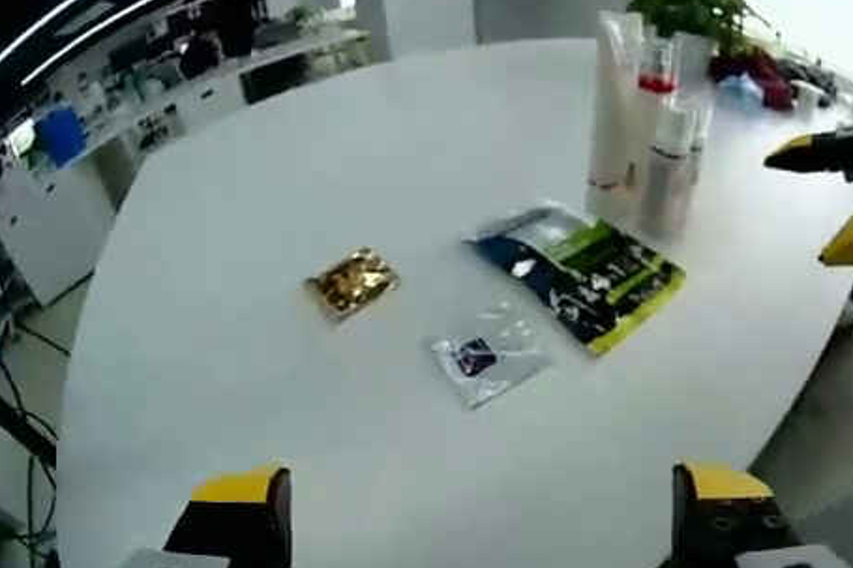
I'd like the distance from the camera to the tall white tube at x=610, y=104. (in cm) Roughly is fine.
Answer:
27
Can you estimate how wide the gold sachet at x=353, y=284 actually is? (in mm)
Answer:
57
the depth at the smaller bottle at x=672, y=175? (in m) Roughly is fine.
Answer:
0.28
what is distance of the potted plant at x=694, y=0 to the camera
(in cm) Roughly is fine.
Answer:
62
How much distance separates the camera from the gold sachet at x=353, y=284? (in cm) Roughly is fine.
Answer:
31
